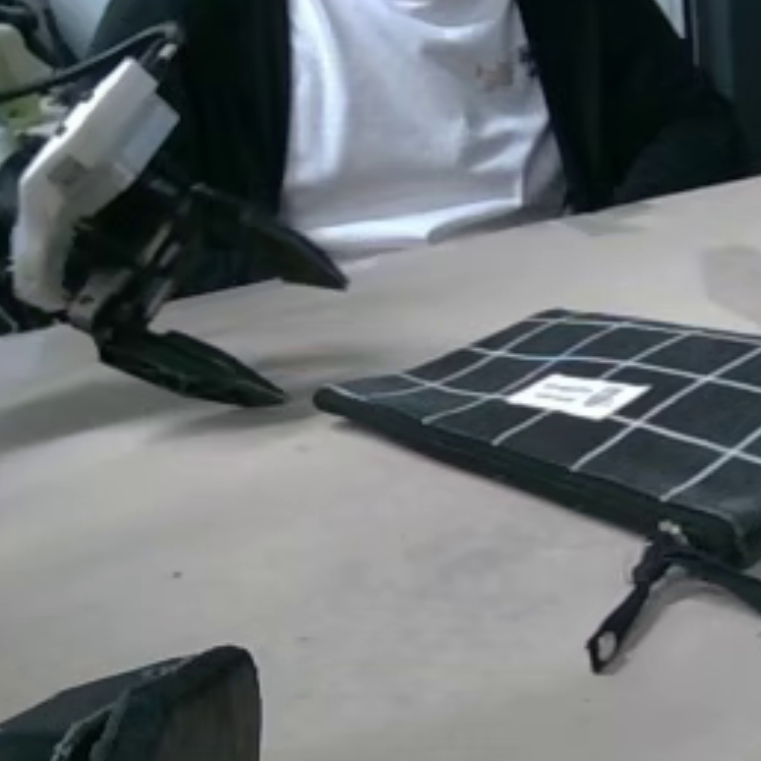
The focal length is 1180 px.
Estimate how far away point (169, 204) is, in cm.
47.1
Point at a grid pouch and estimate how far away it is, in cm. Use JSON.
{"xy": [691, 438], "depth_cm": 36.6}
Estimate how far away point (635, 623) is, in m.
0.30
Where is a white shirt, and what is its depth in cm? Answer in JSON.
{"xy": [423, 143], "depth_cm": 89.4}
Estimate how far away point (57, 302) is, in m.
0.48
